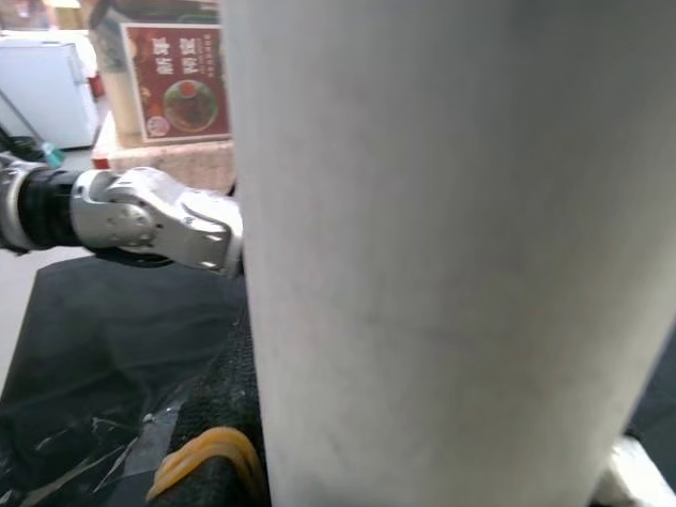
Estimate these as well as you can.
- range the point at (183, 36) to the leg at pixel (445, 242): 70.6 cm
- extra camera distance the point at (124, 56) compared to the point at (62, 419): 33.7 cm
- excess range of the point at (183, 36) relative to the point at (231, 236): 33.4 cm
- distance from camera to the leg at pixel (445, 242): 4.7 cm
